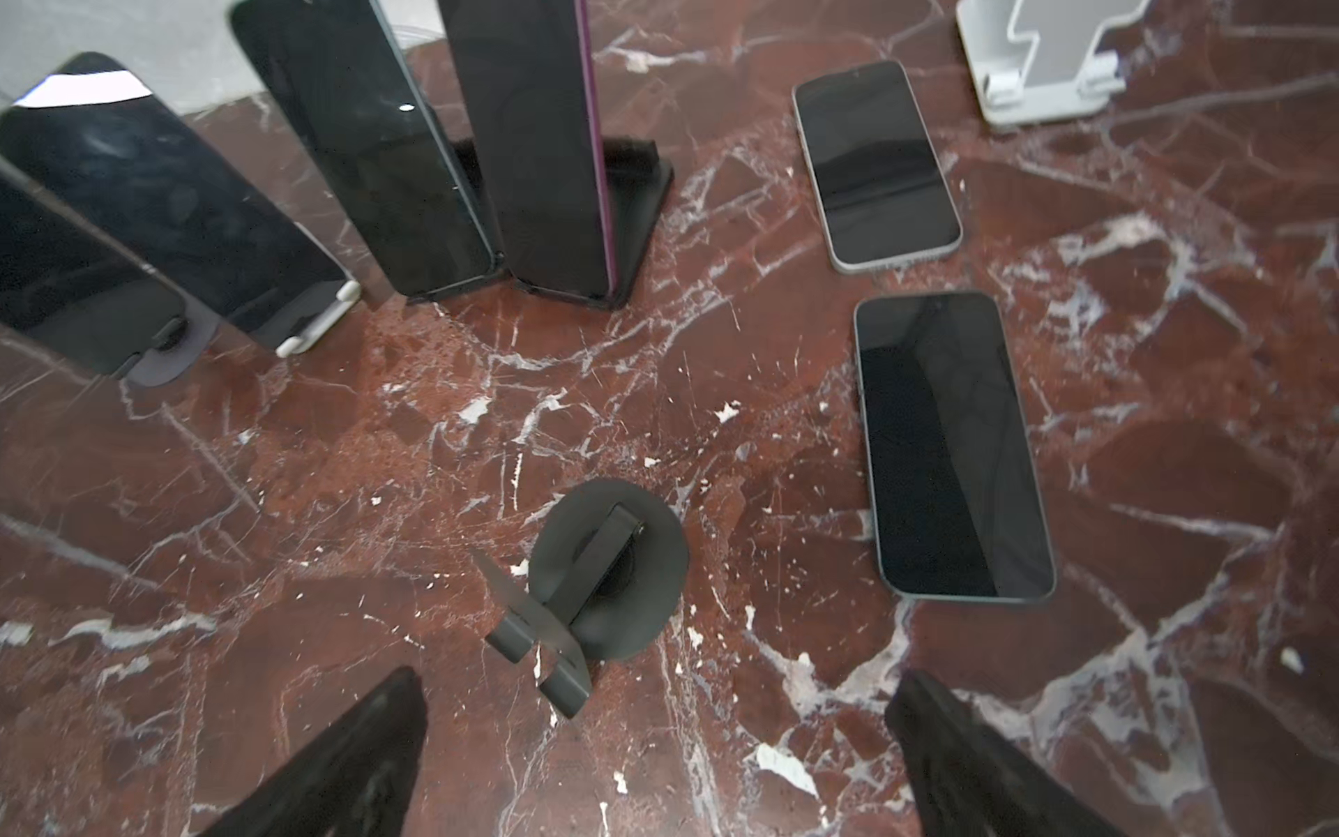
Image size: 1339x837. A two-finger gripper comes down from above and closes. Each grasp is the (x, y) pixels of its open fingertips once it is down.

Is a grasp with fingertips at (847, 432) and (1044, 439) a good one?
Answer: Yes

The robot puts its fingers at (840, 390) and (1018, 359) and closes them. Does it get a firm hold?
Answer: Yes

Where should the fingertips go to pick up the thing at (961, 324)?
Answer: [[848, 437], [1043, 434]]

